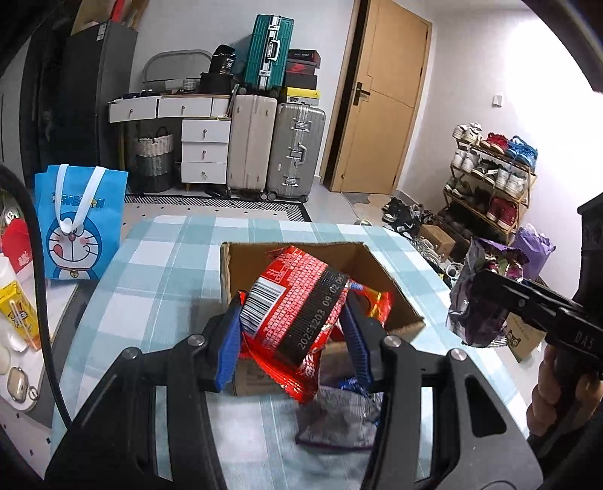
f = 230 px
Query: How far is the point at 234,210 from where the picture was taken?
(1) 1.62 m
(2) 0.41 m
(3) 1.02 m
(4) 0.64 m
Result: (1) 1.62 m
Query: i need the depth for the point at 186,243
(1) 0.94 m
(2) 0.43 m
Result: (2) 0.43 m
Query: Report the point-to-point distance between the point at 186,243 and the point at 234,210.
(1) 0.25 m
(2) 1.23 m
(3) 0.42 m
(4) 0.72 m
Result: (2) 1.23 m
Query: The point at 334,80: more than 1 m from the lens or not?
(1) Yes
(2) No
Result: (1) Yes
Query: Looking at this photo, is the point at 131,217 farther from the camera than the point at 383,205?
(1) No
(2) Yes
Result: (1) No
